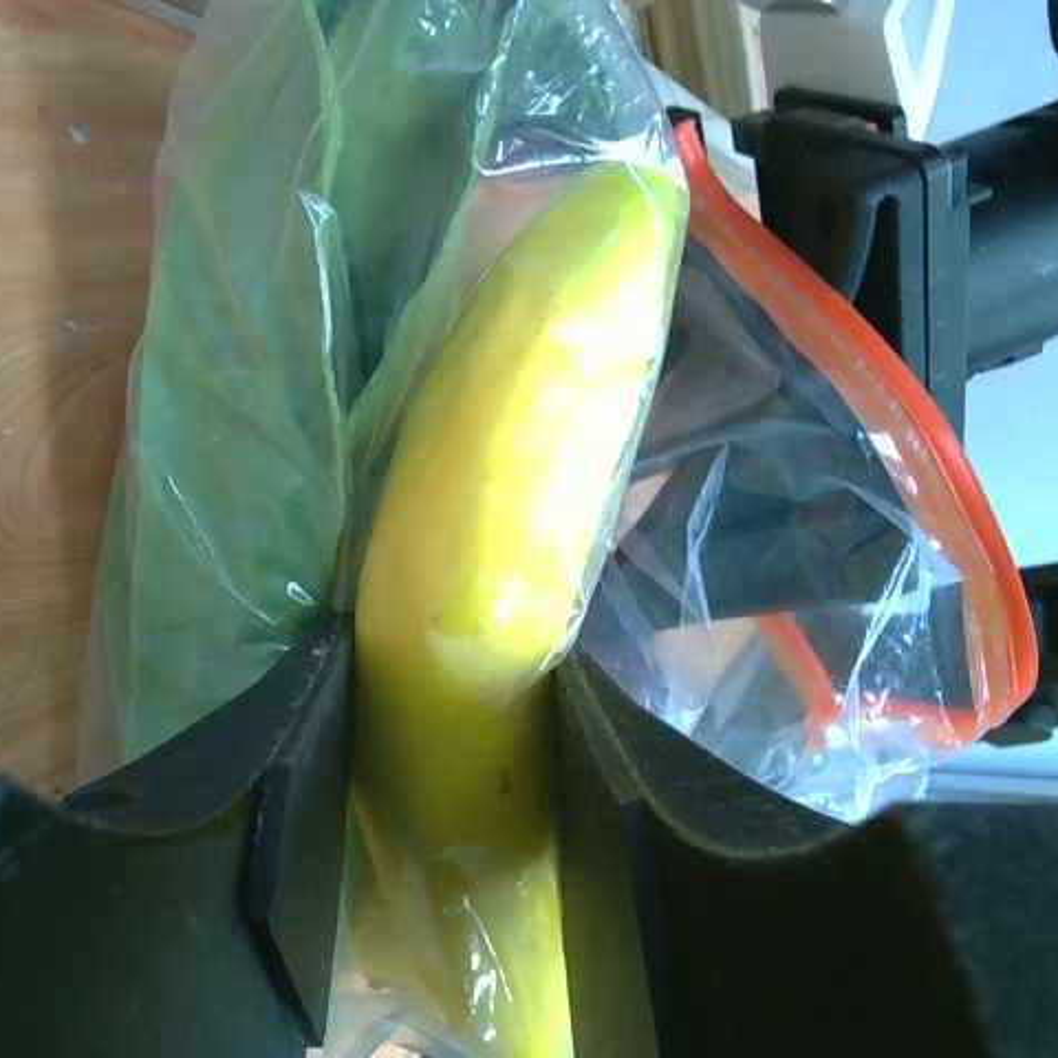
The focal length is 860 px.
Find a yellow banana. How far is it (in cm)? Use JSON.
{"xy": [494, 516], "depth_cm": 11.9}
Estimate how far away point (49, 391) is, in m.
0.164
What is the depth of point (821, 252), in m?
0.171
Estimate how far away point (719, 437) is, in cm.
18.0
